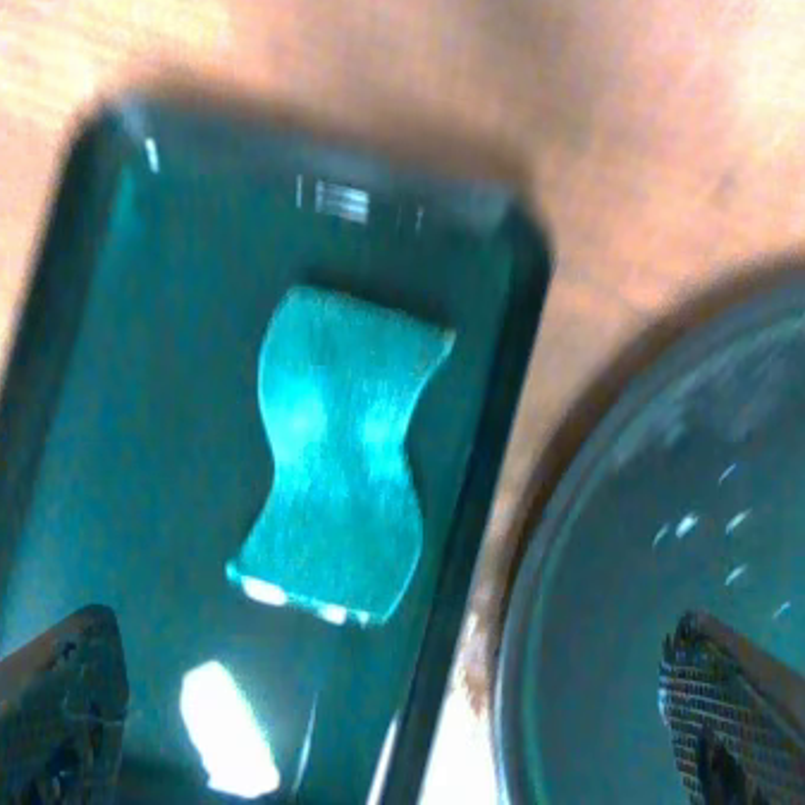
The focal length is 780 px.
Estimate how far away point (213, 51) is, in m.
0.338
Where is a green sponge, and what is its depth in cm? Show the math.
Position in the image: (349, 361)
Edges: (315, 614), (363, 303)
Apparent size = √((363 - 315)² + (614 - 303)²) = 315 px
True size ≈ 12.4 cm
Depth = focal length · true size / apparent size = 780 · 12.4 / 315 = 30.7 cm
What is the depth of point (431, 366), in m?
0.313
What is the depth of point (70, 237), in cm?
31.6
